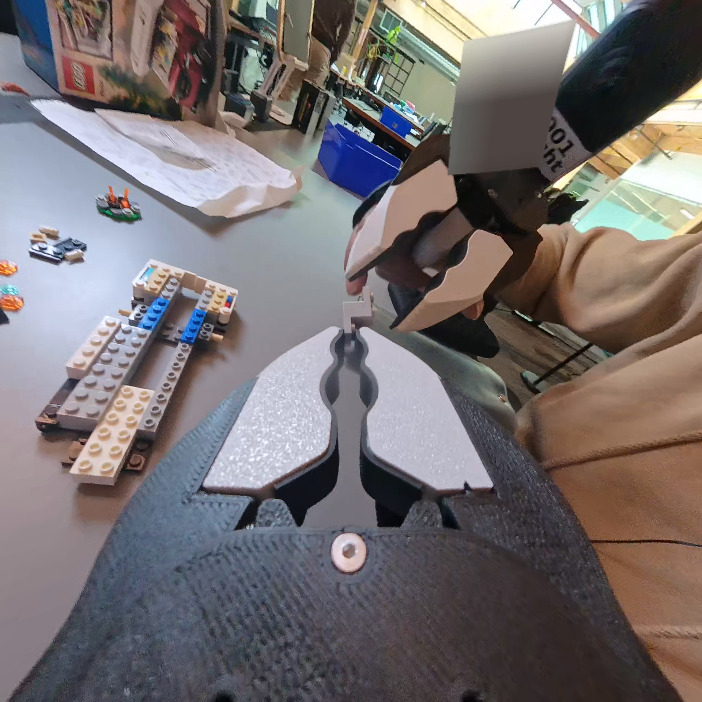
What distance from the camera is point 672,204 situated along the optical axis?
4.450 m

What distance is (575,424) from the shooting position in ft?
0.865

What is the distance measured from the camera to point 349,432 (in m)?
0.226

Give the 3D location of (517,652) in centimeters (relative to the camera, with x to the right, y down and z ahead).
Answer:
(2.3, 4.1, 4.0)

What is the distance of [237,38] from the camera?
8.516 feet

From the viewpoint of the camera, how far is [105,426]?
142 millimetres

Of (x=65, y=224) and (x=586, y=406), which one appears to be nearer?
(x=65, y=224)

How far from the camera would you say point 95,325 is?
188 mm

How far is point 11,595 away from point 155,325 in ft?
0.443

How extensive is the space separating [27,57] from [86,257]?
37.3 centimetres

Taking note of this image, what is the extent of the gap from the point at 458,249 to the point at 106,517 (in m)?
0.222

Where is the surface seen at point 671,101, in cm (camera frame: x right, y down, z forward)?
(13.8, -10.7, 12.6)

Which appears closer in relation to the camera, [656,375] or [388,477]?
[388,477]

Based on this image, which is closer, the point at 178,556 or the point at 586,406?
the point at 178,556

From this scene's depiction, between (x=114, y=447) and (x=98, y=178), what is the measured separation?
293 mm

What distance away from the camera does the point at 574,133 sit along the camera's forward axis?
16.1 centimetres

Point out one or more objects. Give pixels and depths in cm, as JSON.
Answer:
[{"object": "unfolded paper sheet", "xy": [182, 163], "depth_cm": 37.9}, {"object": "lego box", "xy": [114, 49], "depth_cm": 36.6}]

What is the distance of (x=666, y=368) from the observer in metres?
0.233
